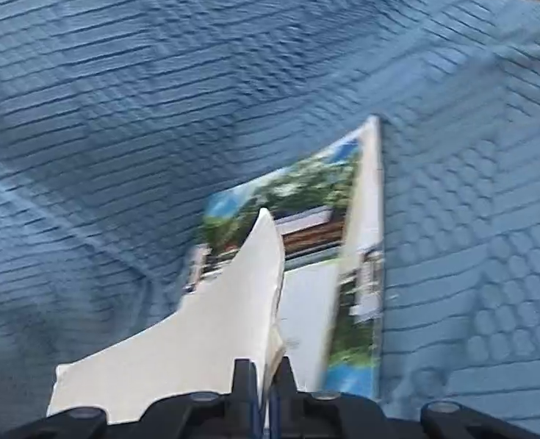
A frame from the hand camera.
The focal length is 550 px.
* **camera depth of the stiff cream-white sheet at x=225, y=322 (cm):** 17.4
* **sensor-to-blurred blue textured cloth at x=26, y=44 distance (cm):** 36.2
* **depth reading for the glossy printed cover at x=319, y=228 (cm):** 33.5
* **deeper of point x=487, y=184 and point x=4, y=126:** point x=4, y=126
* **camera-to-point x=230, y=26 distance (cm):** 39.0
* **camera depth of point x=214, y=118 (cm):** 43.1
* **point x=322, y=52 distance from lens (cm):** 41.1
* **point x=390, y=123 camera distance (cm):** 33.6
